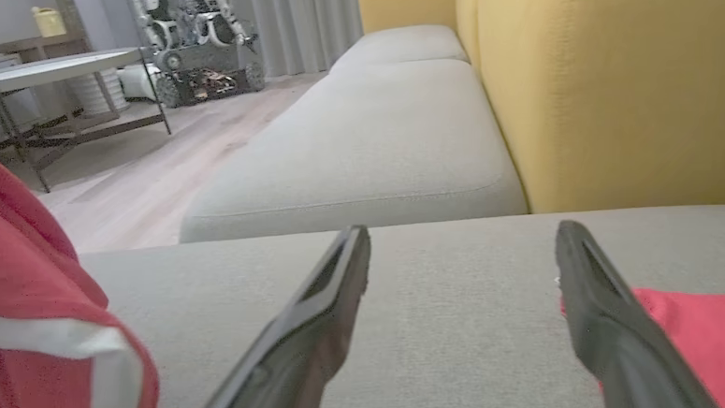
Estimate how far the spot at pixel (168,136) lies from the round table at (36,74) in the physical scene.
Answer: 72 cm.
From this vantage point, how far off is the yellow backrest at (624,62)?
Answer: 52 cm.
